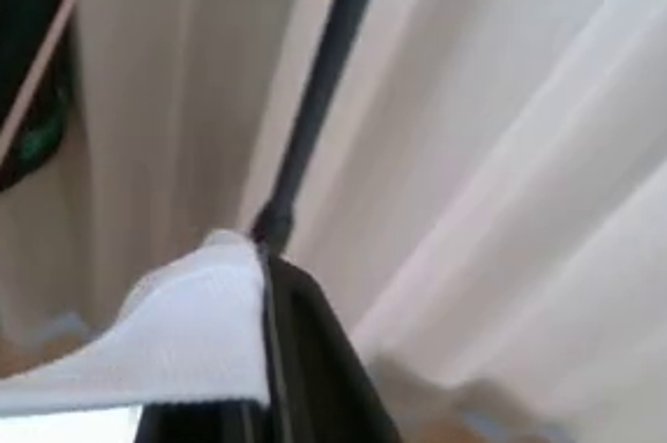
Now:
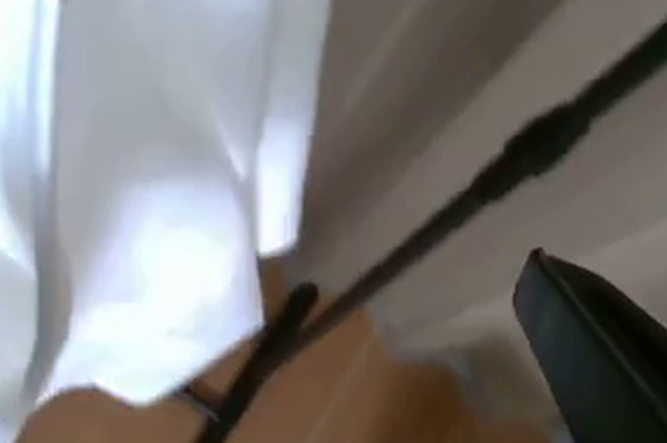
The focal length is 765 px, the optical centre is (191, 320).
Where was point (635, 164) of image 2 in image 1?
[390, 194]
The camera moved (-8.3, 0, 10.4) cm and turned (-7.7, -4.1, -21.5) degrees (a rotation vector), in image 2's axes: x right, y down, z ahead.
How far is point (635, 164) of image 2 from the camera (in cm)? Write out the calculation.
Match in image 1: (390, 194)
Lens distortion: small
With the camera's turn undone = (390, 194) rotated by (7.7, 4.1, 21.5) degrees = (508, 181)
Parallax in x = 508 − 635 = -127 px
Pixels from centre = 508 − 191 = 317 px
Depth = (focal length × move right − pixels from centre × move ahead) / parallax = (765 × (-8.3) − 317 × 10.4) / (-127) = (-6349.5 − 3296.8) / (-127) = -9646.3 / (-127) = 76.0 cm
